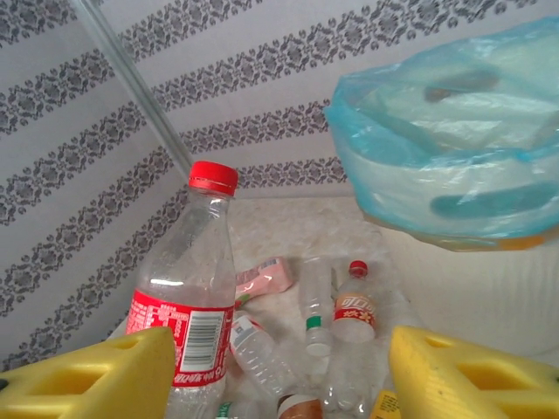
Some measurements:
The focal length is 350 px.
Which way does the bottle at x=185, y=288 travel if it's shoved inward, toward the photo's middle, left or right?
=> right
A scanner reads this picture one horizontal line at a time, beginning with the top line. Which of the bottle at x=185, y=288 or the red cap at x=208, y=175 does it reach first?
=> the red cap
